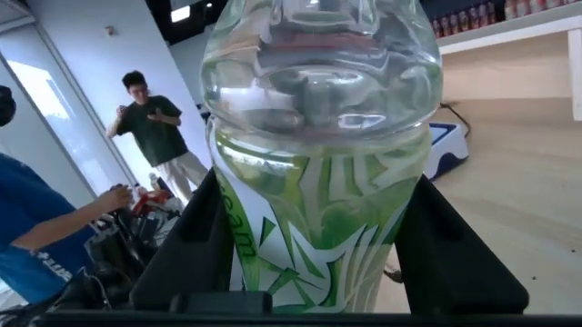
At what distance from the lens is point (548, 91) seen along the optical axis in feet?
1.93

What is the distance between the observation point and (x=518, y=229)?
32.2 cm

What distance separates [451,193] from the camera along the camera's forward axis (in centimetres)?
43.7

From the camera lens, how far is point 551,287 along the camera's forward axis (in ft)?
0.83

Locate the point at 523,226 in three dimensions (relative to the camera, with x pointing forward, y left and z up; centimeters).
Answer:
(32.1, -25.3, -6.8)

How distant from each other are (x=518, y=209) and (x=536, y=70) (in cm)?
41.0

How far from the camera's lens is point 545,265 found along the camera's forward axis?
0.27 meters

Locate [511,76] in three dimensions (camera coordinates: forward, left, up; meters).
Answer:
(0.644, -0.483, 0.190)

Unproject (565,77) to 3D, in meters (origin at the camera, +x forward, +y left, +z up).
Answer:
(0.551, -0.512, 0.161)

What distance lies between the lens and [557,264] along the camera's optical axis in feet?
0.88

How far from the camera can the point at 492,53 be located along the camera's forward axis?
26.58 inches

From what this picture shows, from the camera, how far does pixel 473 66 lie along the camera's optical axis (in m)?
0.74

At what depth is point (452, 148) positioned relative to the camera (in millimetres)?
499
